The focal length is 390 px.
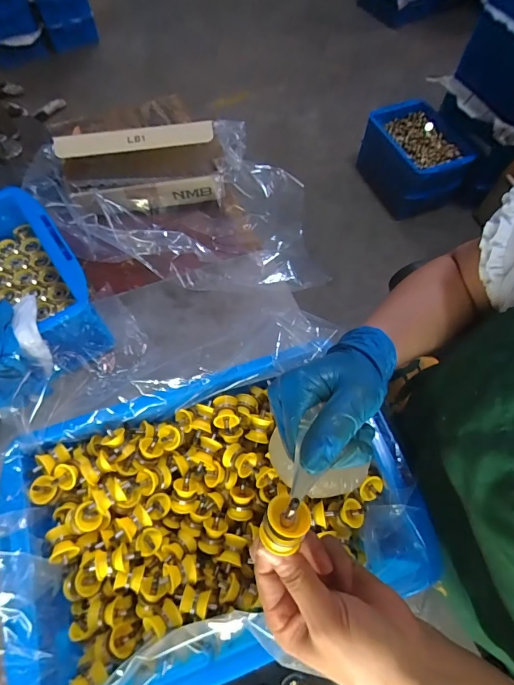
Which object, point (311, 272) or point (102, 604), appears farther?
point (311, 272)

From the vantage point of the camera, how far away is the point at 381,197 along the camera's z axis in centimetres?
129.6

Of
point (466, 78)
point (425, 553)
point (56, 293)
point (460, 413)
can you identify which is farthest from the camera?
point (466, 78)

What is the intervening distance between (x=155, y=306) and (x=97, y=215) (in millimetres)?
181

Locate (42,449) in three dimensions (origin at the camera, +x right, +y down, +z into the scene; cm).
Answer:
(-20.3, 10.2, 36.5)

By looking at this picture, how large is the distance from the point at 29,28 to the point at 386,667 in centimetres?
228.6

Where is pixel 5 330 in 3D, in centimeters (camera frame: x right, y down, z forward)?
(-26.7, -1.2, 40.9)

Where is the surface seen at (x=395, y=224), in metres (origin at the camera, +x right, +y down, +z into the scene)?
(0.491, -0.421, 1.369)

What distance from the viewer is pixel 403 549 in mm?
334

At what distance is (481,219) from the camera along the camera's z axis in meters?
1.345

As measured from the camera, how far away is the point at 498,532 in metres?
0.248

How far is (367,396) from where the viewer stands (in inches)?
9.36

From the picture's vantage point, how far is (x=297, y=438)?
0.233 m

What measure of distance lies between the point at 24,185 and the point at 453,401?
2.069 feet

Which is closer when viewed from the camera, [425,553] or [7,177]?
[425,553]

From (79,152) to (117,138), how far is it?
0.190 ft

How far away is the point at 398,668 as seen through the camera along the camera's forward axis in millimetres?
212

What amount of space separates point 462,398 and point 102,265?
51.4cm

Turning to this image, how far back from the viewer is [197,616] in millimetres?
326

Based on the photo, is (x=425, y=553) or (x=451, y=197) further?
(x=451, y=197)

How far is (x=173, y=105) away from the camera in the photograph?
78.6 centimetres

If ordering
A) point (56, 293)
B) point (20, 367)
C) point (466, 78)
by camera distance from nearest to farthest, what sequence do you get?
point (20, 367) → point (56, 293) → point (466, 78)

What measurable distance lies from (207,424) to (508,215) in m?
0.315
